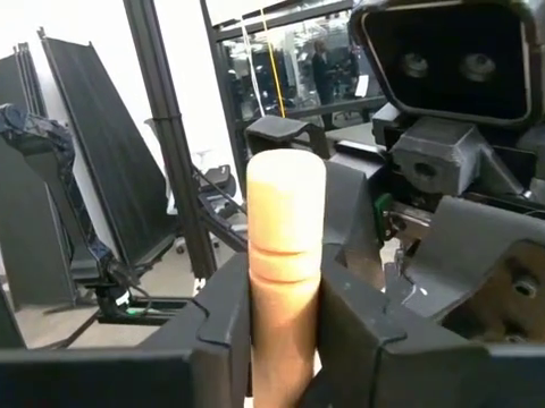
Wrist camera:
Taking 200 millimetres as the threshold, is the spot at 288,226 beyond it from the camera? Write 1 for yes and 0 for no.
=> 0
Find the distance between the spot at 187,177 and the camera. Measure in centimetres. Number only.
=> 57.8
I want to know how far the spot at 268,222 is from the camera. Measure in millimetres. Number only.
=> 82
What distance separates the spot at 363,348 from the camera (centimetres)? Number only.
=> 6.7
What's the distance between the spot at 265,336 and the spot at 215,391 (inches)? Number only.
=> 1.8
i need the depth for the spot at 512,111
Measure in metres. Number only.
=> 0.120
